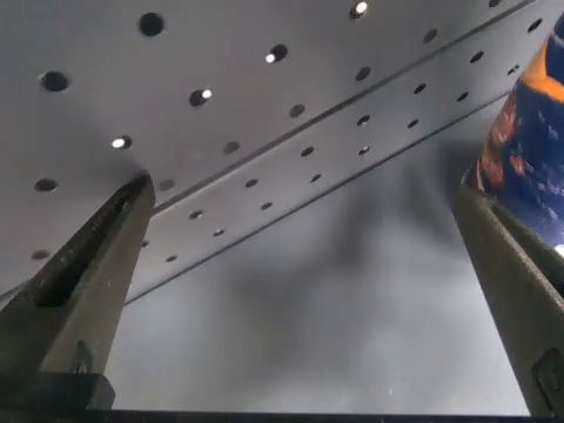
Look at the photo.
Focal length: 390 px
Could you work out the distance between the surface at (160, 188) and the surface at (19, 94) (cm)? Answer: 5.0 cm
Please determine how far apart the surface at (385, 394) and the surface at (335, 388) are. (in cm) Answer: 1.9 cm
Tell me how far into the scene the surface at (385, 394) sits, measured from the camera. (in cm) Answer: 15.0 cm
